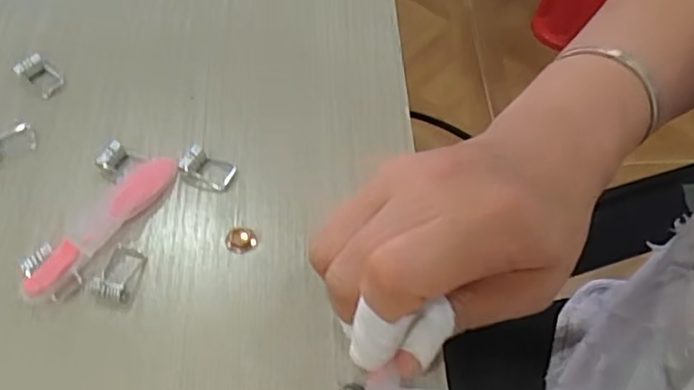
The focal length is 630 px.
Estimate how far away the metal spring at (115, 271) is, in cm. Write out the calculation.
Edge pixels: (130, 247), (104, 299)
Actual span ≈ 2.3 cm
Span in the image = √((130 - 104)² + (299 - 247)²) = 58 px
Distance = focal length · actual span / span in the image = 630 · 2.3 / 58 = 25.0 cm
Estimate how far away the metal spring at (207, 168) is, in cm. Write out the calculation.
Edge pixels: (181, 156), (231, 185)
Actual span ≈ 2.5 cm
Span in the image = √((231 - 181)² + (185 - 156)²) = 58 px
Distance = focal length · actual span / span in the image = 630 · 2.5 / 58 = 27.2 cm
